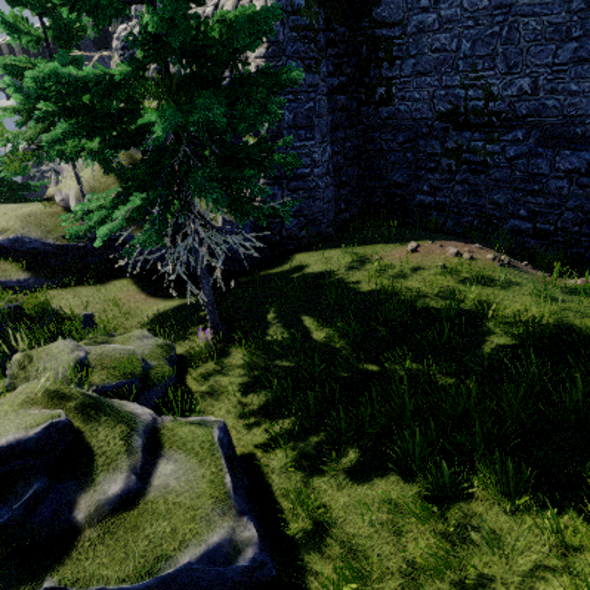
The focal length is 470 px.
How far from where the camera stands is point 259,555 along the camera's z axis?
6348mm

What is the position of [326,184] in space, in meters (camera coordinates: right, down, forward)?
(1.02, -3.87, 17.58)

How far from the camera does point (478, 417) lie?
825 cm

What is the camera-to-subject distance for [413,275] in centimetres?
1342

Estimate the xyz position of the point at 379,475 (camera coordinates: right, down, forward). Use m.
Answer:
(1.40, 3.07, 7.83)

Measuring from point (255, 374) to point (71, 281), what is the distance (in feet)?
38.1

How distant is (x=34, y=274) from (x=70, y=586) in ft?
53.0

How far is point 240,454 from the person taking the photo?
29.8 feet

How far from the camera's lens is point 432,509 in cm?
654

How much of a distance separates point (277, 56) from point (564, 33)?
27.6 ft

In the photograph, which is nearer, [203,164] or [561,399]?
[561,399]

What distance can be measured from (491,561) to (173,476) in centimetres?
467

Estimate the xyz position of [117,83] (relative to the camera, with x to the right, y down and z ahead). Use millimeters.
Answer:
(-3508, -4073, 9469)

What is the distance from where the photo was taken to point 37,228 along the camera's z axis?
19.6 m

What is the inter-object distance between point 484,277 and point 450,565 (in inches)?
325

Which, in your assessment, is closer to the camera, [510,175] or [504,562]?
[504,562]

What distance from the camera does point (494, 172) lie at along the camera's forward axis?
16999 millimetres

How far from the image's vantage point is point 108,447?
7221 millimetres

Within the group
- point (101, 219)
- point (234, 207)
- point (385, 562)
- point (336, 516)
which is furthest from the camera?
point (234, 207)

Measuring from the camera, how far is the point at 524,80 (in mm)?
16148

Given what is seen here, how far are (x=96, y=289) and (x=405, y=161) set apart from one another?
41.7 feet

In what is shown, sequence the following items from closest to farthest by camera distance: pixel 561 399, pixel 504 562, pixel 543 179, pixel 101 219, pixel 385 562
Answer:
pixel 504 562 < pixel 385 562 < pixel 561 399 < pixel 101 219 < pixel 543 179

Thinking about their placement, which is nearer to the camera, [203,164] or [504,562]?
[504,562]
